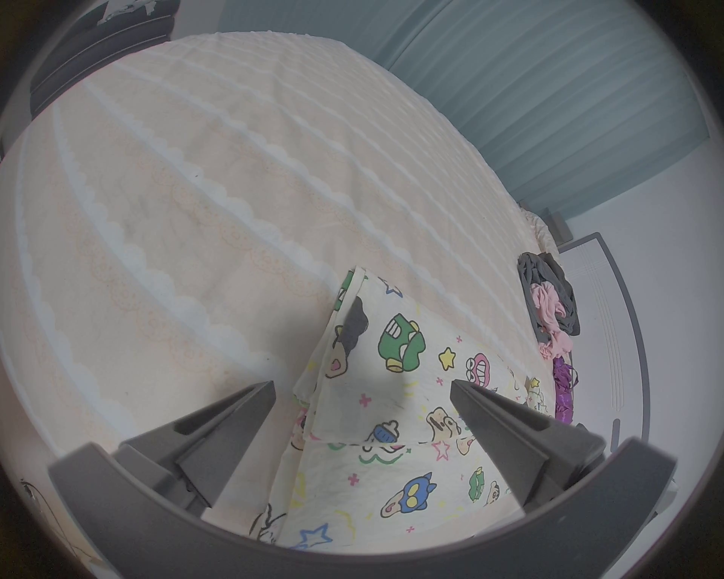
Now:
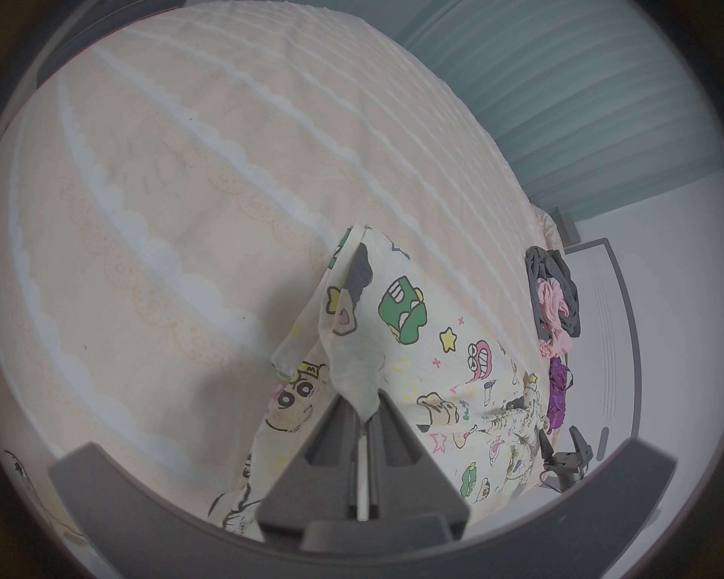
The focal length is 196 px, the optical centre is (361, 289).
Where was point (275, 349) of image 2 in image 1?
[295, 382]
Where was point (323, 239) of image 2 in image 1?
[327, 284]
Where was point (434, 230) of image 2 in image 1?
[424, 258]
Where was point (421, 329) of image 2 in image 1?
[421, 355]
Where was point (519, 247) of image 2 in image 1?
[511, 256]
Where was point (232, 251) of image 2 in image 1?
[252, 303]
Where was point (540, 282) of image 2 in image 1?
[534, 287]
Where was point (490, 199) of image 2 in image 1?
[478, 215]
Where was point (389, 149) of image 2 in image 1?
[378, 186]
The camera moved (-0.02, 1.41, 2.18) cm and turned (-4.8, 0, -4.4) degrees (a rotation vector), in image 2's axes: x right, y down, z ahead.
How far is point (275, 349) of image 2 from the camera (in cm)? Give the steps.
Match in image 1: (295, 382)
Lens distortion: too large to triangulate
Depth ≈ 9.5 cm
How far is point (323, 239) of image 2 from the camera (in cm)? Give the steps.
Match in image 1: (327, 284)
Lens distortion: small
Without the rotation = (327, 284) rotated by (4.8, 0, 4.4) degrees = (328, 265)
Disparity in y = 265 − 239 = 26 px
Pixels from centre = 265 − 289 = -24 px
Depth = (focal length × move down − pixels from centre × move ahead) / disparity = (196 × 1.41 − (-24) × 2.18) / 26 = (276.36 − (-52.32)) / 26 = 328.68 / 26 = 12.6 cm
